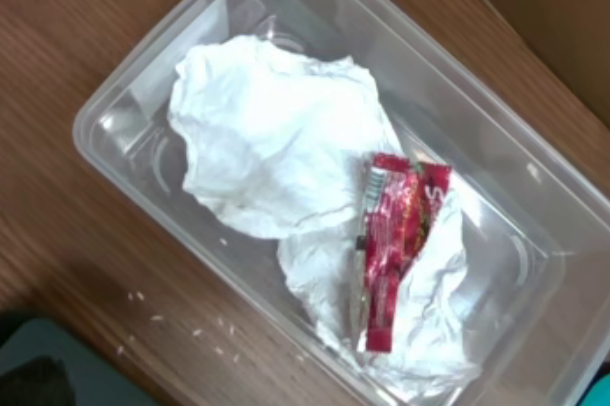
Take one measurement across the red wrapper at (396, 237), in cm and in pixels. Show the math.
Real span ≈ 13.1 cm
Edges: (374, 350), (412, 162)
Span in pixels = √((412 − 374)² + (350 − 162)²) = 192 px
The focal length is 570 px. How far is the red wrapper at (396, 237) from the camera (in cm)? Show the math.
Depth = focal length × real span / span in pixels = 570 × 13.1 / 192 = 38.9 cm
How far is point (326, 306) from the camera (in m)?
0.388
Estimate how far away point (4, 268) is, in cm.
36.9
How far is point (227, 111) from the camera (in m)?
0.391
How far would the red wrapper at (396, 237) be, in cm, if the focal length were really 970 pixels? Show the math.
Depth = focal length × real span / span in pixels = 970 × 13.1 / 192 = 66.2 cm
